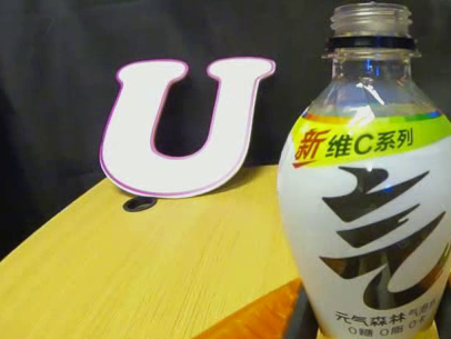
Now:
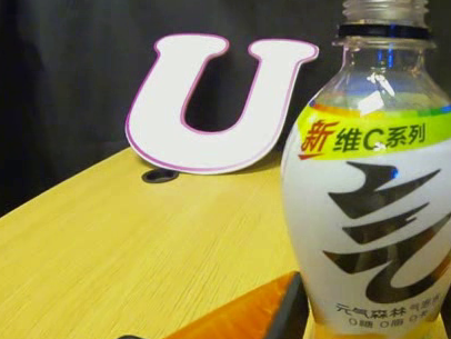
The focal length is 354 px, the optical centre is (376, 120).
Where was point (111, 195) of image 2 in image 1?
[98, 226]
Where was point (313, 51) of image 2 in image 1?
[271, 67]
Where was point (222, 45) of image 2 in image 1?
[182, 68]
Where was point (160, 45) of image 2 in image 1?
[122, 74]
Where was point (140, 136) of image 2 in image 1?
[115, 166]
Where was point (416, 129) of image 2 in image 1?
moved
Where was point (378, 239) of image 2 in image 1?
moved
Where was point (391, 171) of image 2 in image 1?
moved
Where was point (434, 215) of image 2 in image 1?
moved
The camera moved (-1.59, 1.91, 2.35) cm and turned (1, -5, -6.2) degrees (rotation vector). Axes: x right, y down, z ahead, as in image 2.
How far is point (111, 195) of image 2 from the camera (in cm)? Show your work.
Match in image 1: (98, 226)
Lens distortion: too large to triangulate
Depth: about 34.4 cm
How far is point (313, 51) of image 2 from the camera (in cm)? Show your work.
Match in image 1: (271, 67)
Lens distortion: too large to triangulate
Depth: about 56.7 cm
